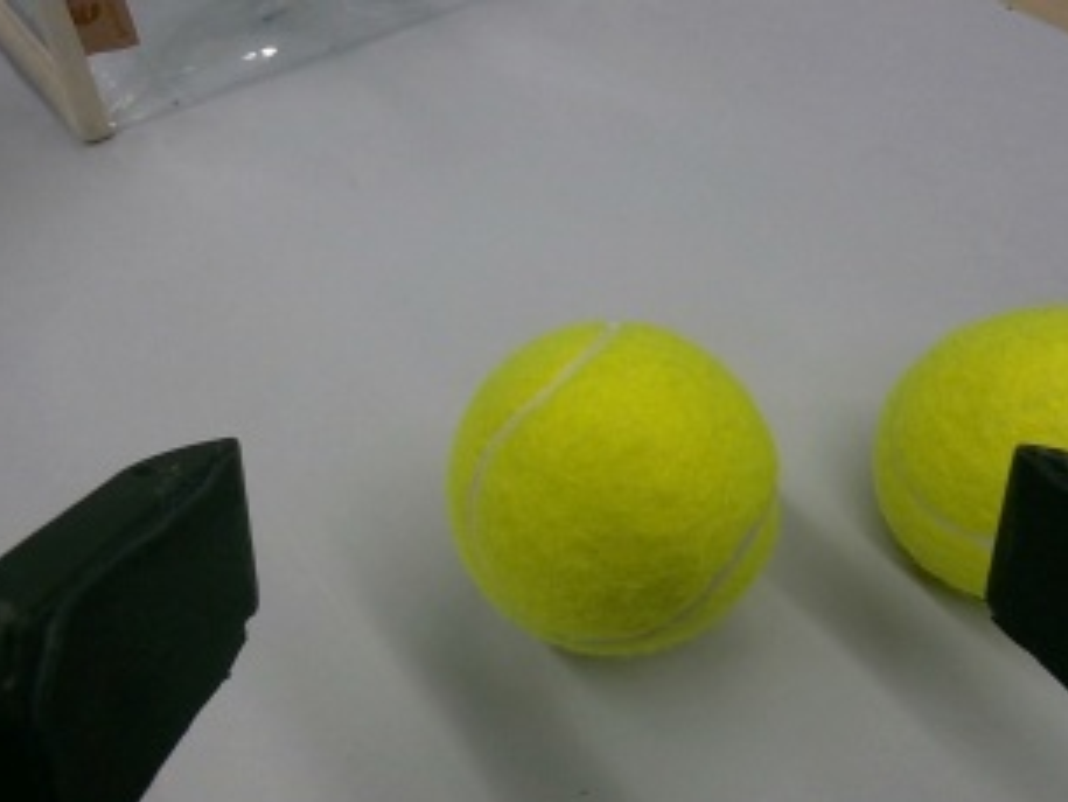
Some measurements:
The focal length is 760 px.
Query: Please work out how wide the tennis ball at 614,464 is. In cm, please. Just the number.
Result: 5.9
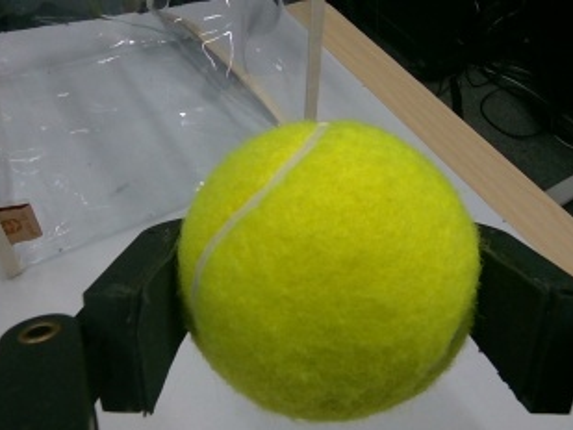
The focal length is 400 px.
Query: Please work out how wide the small brown label at 21,227 is. In cm, please. Just the number.
Result: 1.8
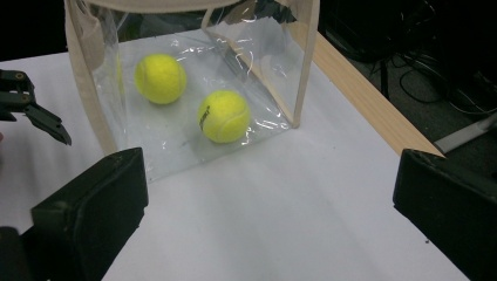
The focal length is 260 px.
Query: Please work out how wide the fuzzy yellow-green tennis ball at 160,72 is. In cm, please. Just the number.
Result: 6.3
